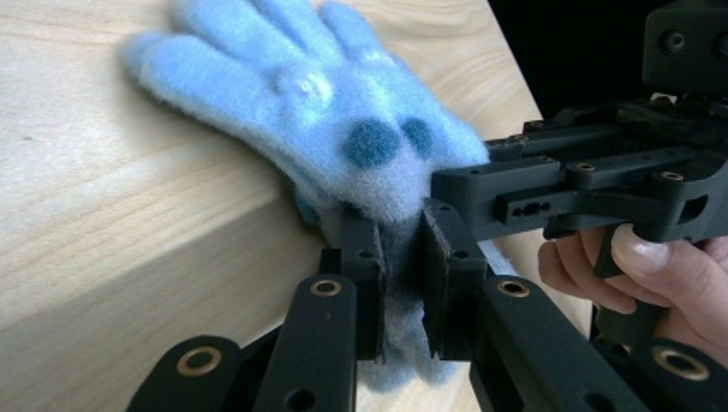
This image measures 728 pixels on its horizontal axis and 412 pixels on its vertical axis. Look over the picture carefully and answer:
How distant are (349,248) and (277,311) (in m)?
0.04

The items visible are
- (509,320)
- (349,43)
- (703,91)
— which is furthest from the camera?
(703,91)

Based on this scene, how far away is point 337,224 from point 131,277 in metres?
0.05

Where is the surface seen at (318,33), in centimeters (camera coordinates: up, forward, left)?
(4.6, 9.9, 1.2)

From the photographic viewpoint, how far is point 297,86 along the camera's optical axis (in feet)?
0.29

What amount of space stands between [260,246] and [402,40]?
15.2 cm

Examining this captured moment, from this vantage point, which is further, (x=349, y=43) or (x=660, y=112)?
(x=660, y=112)

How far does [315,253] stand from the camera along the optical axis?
10.7cm

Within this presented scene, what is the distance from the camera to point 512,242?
233 mm

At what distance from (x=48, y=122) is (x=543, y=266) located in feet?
0.70

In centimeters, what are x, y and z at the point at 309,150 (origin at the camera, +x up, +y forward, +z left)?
(1.3, 8.8, 1.3)

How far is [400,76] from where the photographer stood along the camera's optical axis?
10.1 cm

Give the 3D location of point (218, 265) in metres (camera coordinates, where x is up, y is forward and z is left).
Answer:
(-0.015, 0.094, 0.037)

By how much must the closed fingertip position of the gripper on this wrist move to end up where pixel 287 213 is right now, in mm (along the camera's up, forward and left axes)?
(5, 1, 33)

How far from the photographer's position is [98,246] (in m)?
0.08

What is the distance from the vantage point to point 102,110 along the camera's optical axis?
0.09 meters

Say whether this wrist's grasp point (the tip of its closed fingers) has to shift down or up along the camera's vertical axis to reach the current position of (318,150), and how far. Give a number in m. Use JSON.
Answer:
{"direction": "up", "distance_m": 0.021}

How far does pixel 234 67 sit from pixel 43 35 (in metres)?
0.04

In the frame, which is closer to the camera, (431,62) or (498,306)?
(498,306)

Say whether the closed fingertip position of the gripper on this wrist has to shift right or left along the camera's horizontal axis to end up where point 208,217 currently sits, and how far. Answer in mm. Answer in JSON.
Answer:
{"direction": "left", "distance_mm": 50}

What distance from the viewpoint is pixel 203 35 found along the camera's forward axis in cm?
8.9

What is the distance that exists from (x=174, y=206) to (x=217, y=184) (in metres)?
0.01

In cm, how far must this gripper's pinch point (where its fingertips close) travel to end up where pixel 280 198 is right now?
3.7

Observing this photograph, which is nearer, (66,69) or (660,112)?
(66,69)

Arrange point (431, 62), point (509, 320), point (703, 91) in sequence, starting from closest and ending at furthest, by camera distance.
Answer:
1. point (509, 320)
2. point (703, 91)
3. point (431, 62)

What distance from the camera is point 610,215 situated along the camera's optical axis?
0.380ft

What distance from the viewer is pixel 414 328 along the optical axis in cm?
8.9
